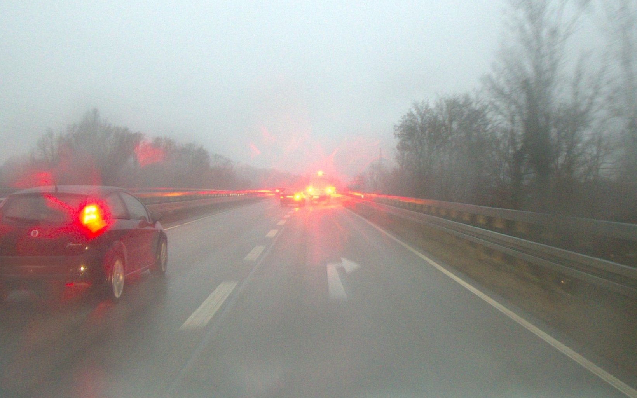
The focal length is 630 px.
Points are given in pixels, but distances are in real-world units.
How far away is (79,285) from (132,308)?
1027 mm

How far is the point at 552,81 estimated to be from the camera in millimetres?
20098

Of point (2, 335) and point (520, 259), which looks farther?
point (520, 259)

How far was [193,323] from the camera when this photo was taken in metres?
6.99

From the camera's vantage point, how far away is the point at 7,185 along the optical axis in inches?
256

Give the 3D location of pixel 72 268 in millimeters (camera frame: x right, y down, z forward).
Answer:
(-2567, 689, 6606)

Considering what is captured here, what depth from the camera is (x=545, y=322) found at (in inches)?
280

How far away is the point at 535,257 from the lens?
9290mm

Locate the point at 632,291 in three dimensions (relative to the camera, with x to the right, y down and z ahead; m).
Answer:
(3.22, 0.90, 6.40)

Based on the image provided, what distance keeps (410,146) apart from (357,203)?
563cm

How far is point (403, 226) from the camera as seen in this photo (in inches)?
969

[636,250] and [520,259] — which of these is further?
[520,259]

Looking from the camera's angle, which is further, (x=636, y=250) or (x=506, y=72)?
(x=506, y=72)

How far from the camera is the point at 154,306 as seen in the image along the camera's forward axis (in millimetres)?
7721

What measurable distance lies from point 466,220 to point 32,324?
10.7m

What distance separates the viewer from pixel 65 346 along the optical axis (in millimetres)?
6218

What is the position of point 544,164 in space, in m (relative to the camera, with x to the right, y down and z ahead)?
(7.22, -1.03, 19.88)

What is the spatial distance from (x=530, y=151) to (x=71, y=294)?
16.4 m

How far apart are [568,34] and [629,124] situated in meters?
4.51

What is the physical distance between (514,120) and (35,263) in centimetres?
1791

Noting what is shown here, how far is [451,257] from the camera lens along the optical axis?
1319cm

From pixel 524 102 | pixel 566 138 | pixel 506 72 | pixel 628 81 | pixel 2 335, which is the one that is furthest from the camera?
pixel 566 138

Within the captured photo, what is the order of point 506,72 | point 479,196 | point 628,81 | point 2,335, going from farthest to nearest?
point 479,196 > point 506,72 > point 628,81 > point 2,335
